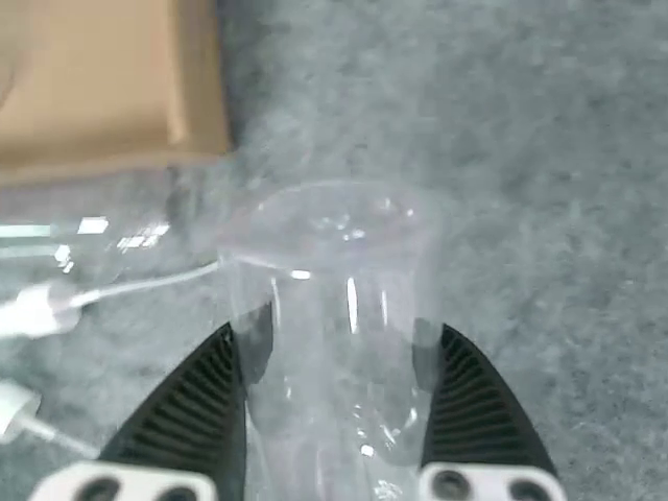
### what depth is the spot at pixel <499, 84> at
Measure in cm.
20.9 cm.

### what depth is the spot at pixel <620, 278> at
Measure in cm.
21.9 cm.

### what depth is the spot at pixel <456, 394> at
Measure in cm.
10.3 cm.

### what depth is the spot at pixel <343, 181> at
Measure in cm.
21.9 cm.

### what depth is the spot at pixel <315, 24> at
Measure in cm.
21.0 cm.

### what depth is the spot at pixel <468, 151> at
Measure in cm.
21.4 cm.

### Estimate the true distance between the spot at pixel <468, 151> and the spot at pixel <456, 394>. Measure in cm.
13.9 cm.

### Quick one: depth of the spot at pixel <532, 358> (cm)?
22.5 cm.

